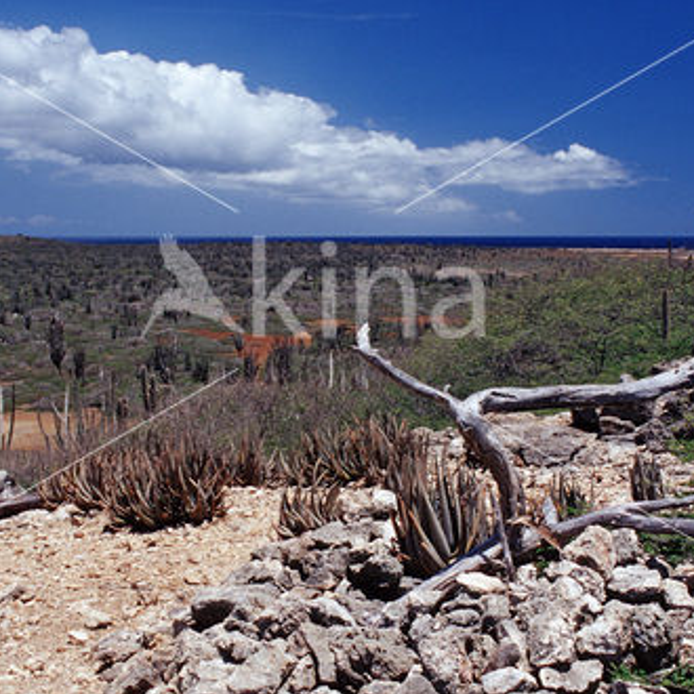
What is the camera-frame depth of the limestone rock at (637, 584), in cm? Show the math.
Edge pixels: (606, 584), (662, 585)
Real size across the view ≈ 26.9 cm
Apparent size = √((662 − 606)² + (585 − 584)²) = 56 px
Focal length ≈ 790 px
Depth = focal length × real size ÷ apparent size = 790 × 26.9 ÷ 56 = 379.5 cm
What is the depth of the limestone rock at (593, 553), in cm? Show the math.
Edge pixels: (565, 545), (612, 571)
Real size across the view ≈ 27.2 cm
Apparent size = √((612 − 565)² + (571 − 545)²) = 54 px
Depth = focal length × real size ÷ apparent size = 790 × 27.2 ÷ 54 = 397.9 cm
